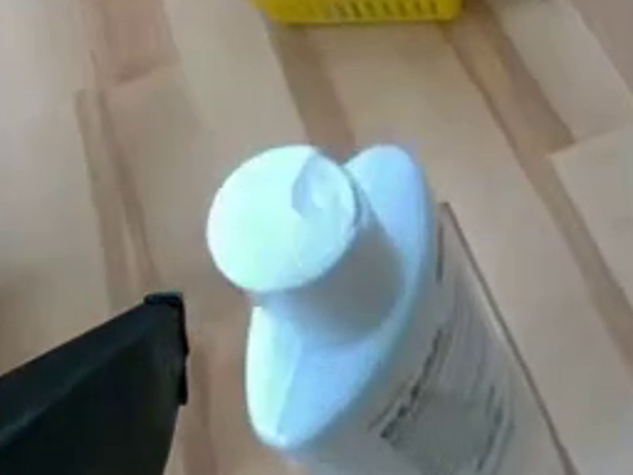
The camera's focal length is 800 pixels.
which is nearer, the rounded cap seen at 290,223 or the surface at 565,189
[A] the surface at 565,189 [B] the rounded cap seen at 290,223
[B]
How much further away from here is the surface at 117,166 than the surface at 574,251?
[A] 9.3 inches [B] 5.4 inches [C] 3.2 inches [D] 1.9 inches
[C]
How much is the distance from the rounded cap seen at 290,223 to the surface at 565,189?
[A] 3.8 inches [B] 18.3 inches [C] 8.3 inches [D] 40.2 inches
[C]
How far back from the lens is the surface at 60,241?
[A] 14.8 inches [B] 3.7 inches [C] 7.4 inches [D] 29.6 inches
[A]
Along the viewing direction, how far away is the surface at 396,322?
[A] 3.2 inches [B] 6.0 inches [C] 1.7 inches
[B]
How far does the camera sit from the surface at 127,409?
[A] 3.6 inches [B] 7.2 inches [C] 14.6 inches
[A]
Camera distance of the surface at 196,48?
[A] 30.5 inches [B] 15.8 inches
[B]
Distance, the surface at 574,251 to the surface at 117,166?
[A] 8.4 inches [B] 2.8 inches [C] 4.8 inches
[A]
